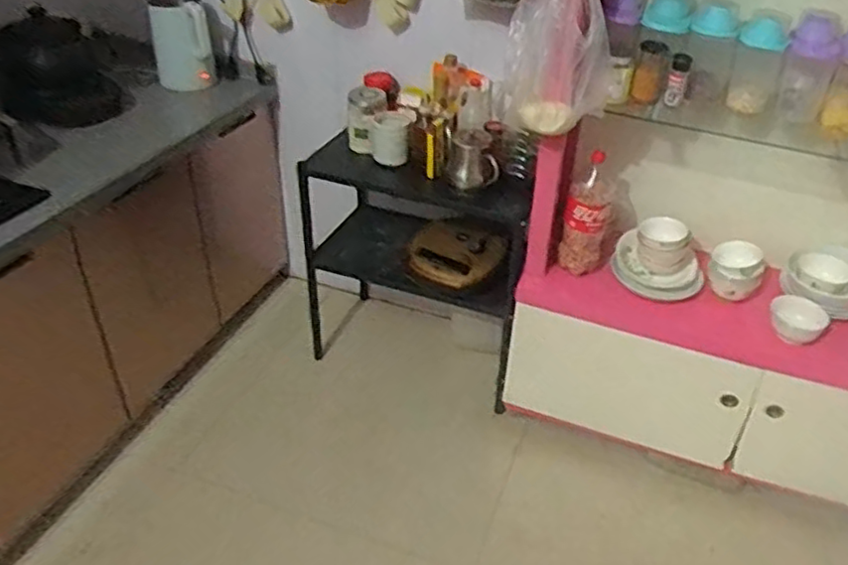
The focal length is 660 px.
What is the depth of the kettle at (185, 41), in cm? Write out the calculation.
Opposite edges: (179, 0), (193, 91)
True span ~ 23.8 cm
Apparent span = sqrt((193 - 179)**2 + (91 - 0)**2) = 92 px
Distance = focal length * true span / apparent span = 660 * 23.8 / 92 = 170.7 cm
